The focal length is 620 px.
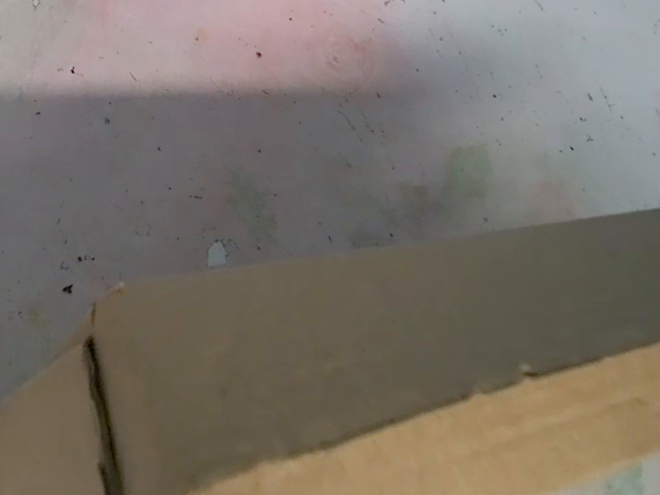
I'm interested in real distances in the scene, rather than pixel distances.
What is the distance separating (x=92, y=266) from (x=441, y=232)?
19.4cm

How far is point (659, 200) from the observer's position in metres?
0.489

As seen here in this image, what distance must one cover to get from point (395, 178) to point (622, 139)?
0.660 ft

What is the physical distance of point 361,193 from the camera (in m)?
0.338

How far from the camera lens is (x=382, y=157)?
13.95 inches

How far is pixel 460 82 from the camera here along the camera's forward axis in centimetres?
41.0

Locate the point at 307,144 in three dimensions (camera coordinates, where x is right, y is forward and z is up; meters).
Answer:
(-0.014, 0.327, 0.048)

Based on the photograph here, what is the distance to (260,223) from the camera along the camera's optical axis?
29.7cm

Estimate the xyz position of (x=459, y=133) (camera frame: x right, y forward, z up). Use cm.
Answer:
(6.7, 39.5, 6.2)

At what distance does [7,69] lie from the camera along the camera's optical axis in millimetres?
237

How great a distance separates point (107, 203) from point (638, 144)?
1.237ft

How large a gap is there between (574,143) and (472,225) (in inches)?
4.56

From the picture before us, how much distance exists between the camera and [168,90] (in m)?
0.284

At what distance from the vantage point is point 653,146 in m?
0.505

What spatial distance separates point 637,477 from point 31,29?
1.213 feet

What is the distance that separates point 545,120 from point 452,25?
0.261 ft

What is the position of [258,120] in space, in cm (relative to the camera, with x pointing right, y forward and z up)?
(-3.7, 31.2, 5.8)

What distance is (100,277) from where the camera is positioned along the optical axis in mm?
243
